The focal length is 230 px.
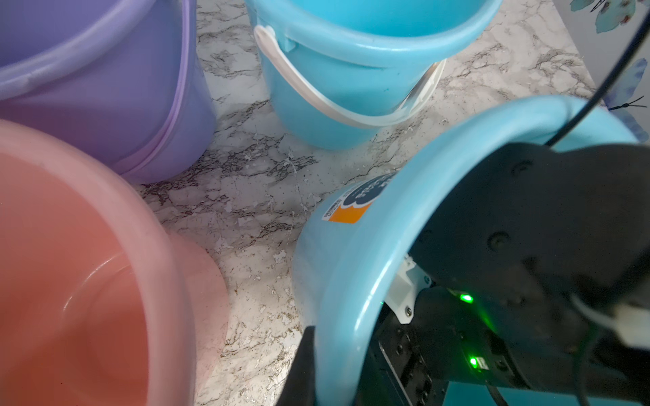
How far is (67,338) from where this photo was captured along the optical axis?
21.3cm

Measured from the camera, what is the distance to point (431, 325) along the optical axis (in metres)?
0.148

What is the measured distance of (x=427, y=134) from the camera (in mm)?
339

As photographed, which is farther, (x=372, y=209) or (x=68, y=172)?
(x=68, y=172)

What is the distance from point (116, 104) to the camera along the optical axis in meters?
0.143

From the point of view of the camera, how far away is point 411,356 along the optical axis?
15.0cm

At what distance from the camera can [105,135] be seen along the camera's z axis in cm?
15.4

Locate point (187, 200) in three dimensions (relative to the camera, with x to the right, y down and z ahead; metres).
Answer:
(-0.165, -0.007, 0.266)

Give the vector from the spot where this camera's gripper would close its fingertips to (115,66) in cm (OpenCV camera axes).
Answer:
(-12.0, -12.5, 3.4)

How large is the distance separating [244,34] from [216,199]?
23.0 centimetres

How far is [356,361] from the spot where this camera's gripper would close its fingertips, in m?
0.043

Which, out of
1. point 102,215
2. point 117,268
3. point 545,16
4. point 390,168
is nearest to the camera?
point 102,215

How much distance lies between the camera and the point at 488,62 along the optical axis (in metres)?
0.390

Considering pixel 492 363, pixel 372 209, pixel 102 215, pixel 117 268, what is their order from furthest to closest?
pixel 117 268 → pixel 492 363 → pixel 102 215 → pixel 372 209

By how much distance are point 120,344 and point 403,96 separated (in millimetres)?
342

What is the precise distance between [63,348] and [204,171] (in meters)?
0.200

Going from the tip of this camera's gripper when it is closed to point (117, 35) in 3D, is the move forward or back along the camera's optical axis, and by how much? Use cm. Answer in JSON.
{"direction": "forward", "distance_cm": 2.1}

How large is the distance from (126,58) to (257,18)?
78 mm

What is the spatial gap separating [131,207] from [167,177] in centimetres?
19.1

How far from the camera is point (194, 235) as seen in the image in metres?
0.259

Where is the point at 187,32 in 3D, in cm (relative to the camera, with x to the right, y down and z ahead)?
(-8.8, -10.2, 14.2)

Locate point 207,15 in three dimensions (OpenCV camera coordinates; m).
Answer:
(-0.173, -0.256, 0.324)

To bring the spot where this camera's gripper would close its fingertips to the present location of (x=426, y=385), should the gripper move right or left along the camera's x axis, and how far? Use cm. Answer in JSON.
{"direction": "right", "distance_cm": 6.3}

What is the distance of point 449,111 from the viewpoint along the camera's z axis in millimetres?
354

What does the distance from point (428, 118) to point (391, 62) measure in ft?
0.808

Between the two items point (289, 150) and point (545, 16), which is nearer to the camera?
point (289, 150)

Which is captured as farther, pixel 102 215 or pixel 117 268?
pixel 117 268
